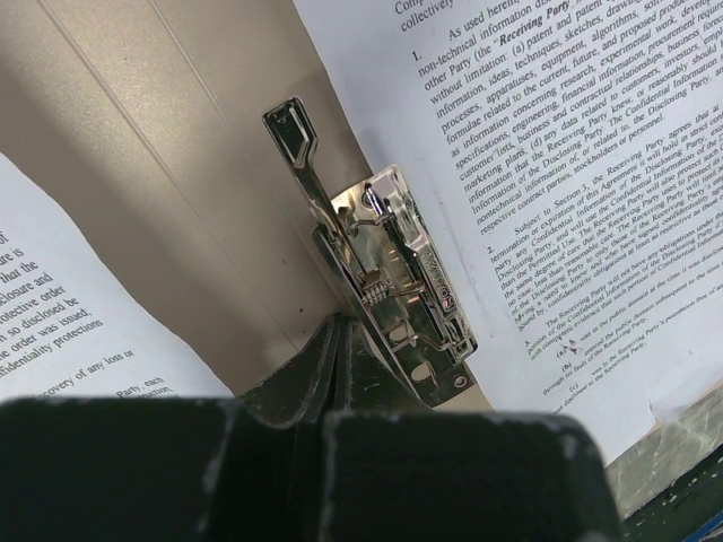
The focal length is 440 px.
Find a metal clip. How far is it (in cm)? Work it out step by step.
Location: (373, 237)
Opposite edges: (332, 266), (423, 224)
Span in pixels = √((423 − 332)² + (266 − 224)²) = 100 px
Real span ≈ 2.7 cm
Depth = focal length × real span / span in pixels = 440 × 2.7 / 100 = 11.9 cm
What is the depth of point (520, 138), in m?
0.144
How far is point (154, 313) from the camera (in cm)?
13.2
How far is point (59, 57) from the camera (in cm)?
10.1
